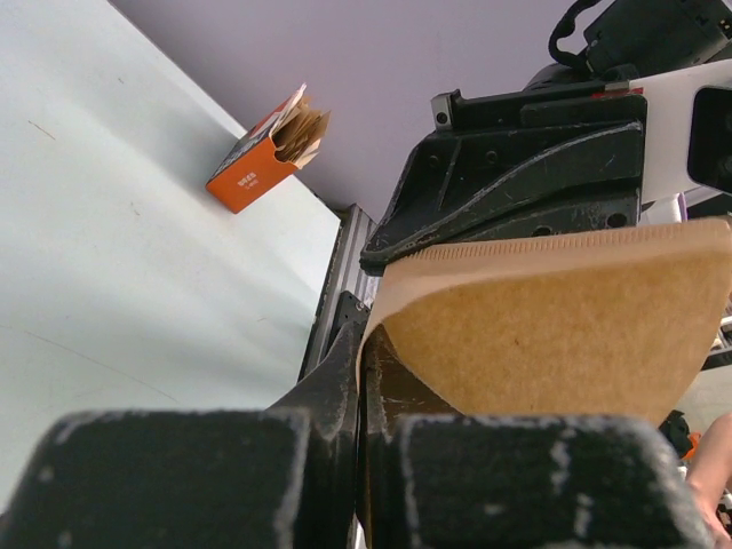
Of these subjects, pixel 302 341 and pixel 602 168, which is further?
pixel 302 341

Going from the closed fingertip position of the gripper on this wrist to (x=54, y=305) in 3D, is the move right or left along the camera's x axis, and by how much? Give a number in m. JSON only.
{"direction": "left", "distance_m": 0.282}

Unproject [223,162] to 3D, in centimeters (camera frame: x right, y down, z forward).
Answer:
(-20.5, -16.1, 62.4)

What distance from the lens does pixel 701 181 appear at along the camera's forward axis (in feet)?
0.634

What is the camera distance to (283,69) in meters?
0.699

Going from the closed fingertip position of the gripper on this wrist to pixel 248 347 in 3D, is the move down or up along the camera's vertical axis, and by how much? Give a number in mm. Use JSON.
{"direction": "down", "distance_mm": 67}

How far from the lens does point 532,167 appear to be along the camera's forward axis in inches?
7.45

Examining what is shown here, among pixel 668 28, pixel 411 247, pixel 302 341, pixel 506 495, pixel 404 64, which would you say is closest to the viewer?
pixel 506 495

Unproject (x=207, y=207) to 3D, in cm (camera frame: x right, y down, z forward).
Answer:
(-21.2, -9.2, 58.3)

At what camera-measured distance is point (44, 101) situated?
466 millimetres

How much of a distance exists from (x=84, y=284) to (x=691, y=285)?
474 mm

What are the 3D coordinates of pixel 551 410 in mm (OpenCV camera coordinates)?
(60, 43, 146)

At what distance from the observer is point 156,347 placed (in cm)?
45.6

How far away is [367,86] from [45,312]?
1.765 feet

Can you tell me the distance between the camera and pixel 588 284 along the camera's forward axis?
129 mm

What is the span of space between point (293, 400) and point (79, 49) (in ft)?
2.046

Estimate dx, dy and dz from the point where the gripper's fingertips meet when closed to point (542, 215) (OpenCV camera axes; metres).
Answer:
(0.079, -0.045, 0.049)

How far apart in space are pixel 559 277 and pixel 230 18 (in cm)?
70.0

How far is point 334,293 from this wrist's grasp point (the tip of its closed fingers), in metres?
0.567

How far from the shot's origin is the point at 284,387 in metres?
0.567

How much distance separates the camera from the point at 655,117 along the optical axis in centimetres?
19.0

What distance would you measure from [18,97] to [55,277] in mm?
197

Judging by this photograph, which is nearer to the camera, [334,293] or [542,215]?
[542,215]

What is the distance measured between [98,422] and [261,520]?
1.5 centimetres

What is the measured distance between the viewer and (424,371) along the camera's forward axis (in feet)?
0.454

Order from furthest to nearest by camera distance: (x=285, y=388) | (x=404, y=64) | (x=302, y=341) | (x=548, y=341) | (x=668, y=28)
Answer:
(x=404, y=64) > (x=302, y=341) > (x=285, y=388) > (x=668, y=28) > (x=548, y=341)

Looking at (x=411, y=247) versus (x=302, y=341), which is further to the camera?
(x=302, y=341)
